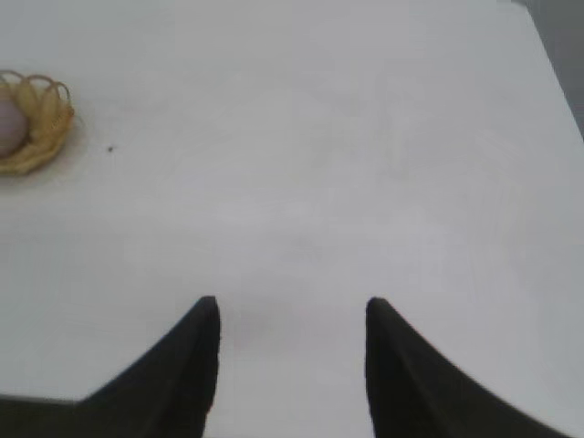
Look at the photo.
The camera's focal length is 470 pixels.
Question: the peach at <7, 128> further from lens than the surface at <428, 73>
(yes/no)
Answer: No.

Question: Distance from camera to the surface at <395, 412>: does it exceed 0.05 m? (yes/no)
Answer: Yes.

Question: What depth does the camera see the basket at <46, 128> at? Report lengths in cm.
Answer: ~43.2 cm.

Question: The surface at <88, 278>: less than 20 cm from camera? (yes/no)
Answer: No.

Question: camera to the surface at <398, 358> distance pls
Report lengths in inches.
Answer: ~3.6 in.

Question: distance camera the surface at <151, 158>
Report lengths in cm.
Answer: ~43.9 cm.

